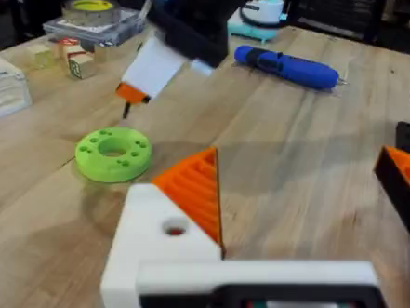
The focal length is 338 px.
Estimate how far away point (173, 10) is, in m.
0.24
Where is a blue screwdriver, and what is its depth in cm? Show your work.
Location: (287, 68)
Opposite edges: (235, 49), (338, 82)
Apparent size = sqrt((338 - 235)**2 + (82 - 49)**2) = 108 px
Actual size ~ 20.8 cm
Depth = focal length * actual size / apparent size = 338 * 20.8 / 108 = 65.1 cm
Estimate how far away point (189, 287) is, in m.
0.10
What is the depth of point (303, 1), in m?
1.96
